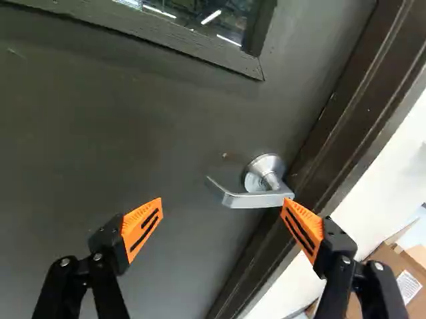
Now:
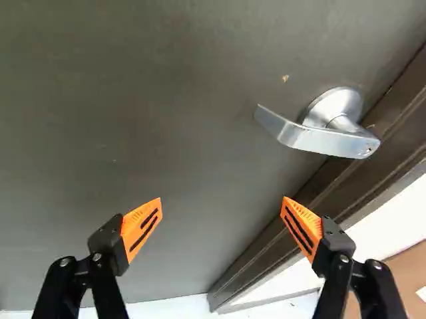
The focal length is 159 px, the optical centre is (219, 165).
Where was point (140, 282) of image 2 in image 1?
out of view
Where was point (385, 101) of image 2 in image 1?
[300, 157]
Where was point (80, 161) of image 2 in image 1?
[59, 237]
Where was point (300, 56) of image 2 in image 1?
[231, 141]
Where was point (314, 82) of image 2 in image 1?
[246, 153]
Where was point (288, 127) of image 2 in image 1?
[227, 195]
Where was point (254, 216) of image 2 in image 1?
[226, 252]
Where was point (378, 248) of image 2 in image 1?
hidden
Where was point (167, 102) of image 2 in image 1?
[136, 183]
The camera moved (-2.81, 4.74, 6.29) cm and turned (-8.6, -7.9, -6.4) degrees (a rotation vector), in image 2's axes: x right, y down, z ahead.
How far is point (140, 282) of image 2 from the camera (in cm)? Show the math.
Match in image 1: out of view, so can't triangulate
Estimated depth ≈ 55.0 cm
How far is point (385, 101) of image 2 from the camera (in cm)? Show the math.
Match in image 1: (300, 157)
Lens distortion: too large to triangulate
Estimated depth ≈ 21.1 cm
